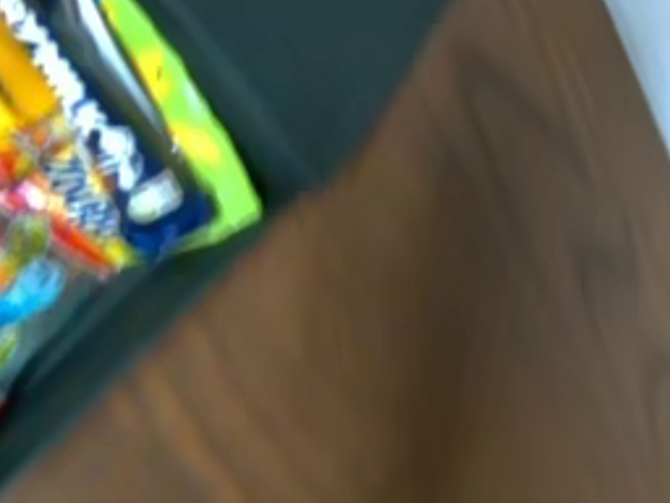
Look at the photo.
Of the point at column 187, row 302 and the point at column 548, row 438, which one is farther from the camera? Comparing how far the point at column 548, row 438 and the point at column 187, row 302 are from the camera, the farther is the point at column 548, row 438.
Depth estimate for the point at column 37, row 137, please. Relative to the camera, the point at column 37, row 137 sits at a depth of 31.5 centimetres.
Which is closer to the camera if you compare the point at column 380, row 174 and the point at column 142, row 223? Of the two, the point at column 380, row 174 and the point at column 142, row 223, the one nearest the camera is the point at column 142, row 223.
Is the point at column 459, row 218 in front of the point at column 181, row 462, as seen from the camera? no
